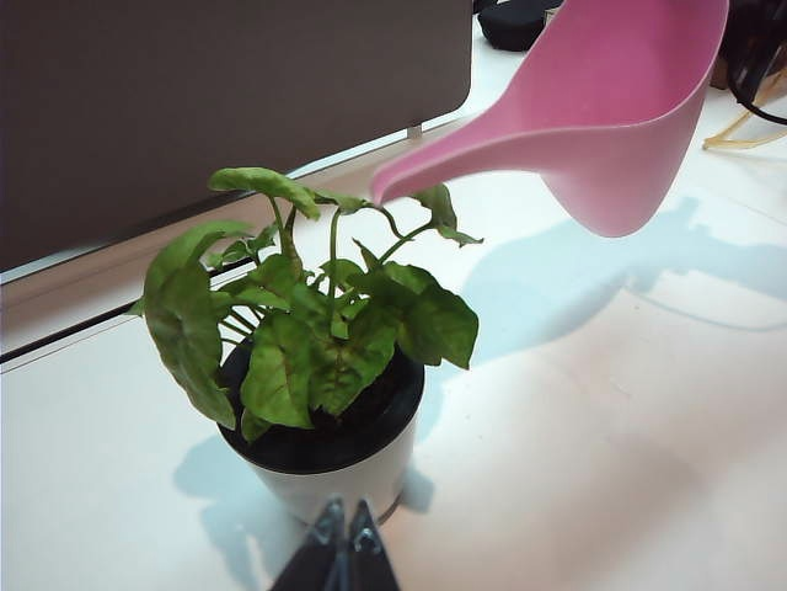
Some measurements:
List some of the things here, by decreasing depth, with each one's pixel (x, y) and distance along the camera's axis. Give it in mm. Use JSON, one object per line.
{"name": "black object", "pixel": [513, 25], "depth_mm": 1060}
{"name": "dark gray panel", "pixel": [117, 117], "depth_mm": 596}
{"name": "black object", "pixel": [380, 413], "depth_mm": 330}
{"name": "potted green plant", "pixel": [315, 378], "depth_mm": 269}

